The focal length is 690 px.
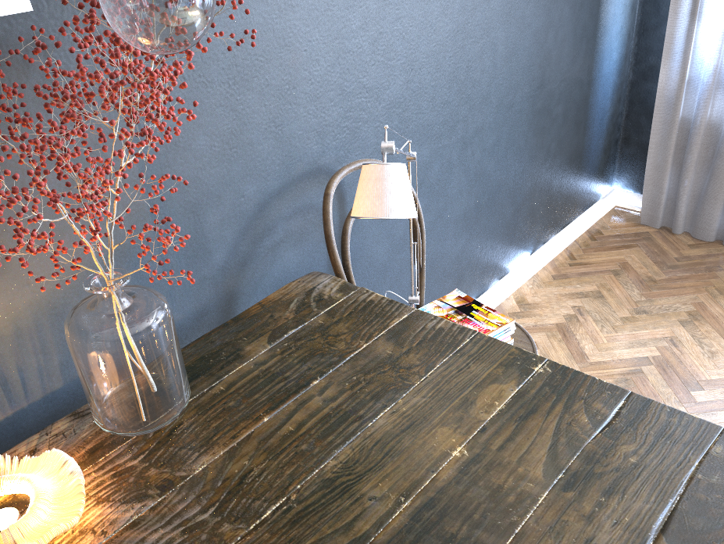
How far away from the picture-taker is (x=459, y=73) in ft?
7.29

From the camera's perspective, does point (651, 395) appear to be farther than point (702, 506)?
Yes

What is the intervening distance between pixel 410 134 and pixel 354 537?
4.49ft

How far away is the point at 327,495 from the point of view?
109 cm

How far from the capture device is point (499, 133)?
253 cm

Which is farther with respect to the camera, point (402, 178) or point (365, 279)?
point (365, 279)

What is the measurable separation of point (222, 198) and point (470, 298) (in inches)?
29.5

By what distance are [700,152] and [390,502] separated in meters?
2.65

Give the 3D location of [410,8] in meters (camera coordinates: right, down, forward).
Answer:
(0.13, -0.73, 1.94)

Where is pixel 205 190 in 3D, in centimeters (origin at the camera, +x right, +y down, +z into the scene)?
(-35, -18, 157)

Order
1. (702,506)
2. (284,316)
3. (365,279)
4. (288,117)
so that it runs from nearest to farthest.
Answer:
(702,506) → (284,316) → (288,117) → (365,279)

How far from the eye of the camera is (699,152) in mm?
3090

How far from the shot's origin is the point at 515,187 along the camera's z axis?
9.04 feet

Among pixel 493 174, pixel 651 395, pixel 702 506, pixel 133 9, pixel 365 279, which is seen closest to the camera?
pixel 133 9

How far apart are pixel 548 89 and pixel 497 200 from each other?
1.59 ft

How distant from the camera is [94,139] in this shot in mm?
1331

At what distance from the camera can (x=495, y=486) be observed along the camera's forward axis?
109 cm

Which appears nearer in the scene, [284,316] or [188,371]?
[188,371]

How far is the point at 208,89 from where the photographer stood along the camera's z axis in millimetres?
1501

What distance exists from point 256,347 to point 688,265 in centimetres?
230

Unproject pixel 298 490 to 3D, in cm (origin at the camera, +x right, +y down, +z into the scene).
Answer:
(-10, 35, 111)

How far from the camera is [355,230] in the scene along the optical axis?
2.04 metres

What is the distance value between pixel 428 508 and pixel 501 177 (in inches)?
70.5
